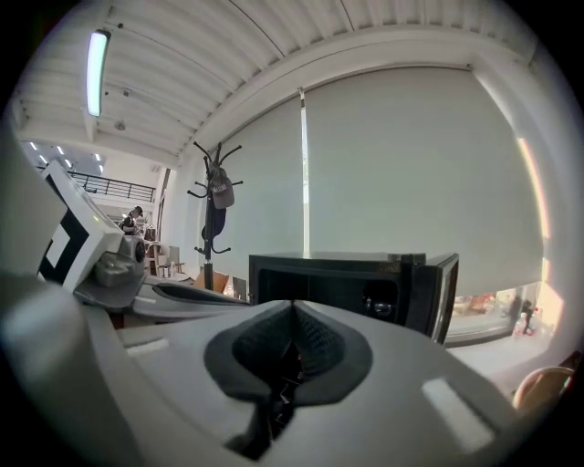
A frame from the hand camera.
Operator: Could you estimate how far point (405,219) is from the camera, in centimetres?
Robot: 61.2 centimetres
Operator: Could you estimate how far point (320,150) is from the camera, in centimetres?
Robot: 90.1 centimetres
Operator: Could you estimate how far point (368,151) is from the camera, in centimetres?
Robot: 72.8 centimetres
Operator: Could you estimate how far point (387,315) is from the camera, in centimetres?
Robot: 22.3 centimetres
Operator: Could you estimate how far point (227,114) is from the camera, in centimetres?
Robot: 136.6 centimetres
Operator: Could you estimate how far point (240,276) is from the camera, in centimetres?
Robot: 122.8 centimetres
